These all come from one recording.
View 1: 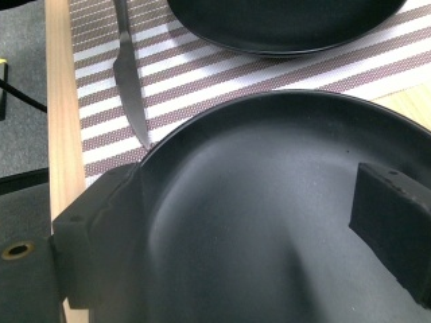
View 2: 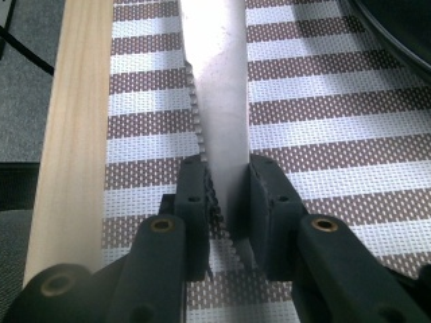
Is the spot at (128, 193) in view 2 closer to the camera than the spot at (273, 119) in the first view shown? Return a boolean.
true

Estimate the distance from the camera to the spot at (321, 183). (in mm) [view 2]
115

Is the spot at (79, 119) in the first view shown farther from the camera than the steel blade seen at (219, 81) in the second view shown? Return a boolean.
true

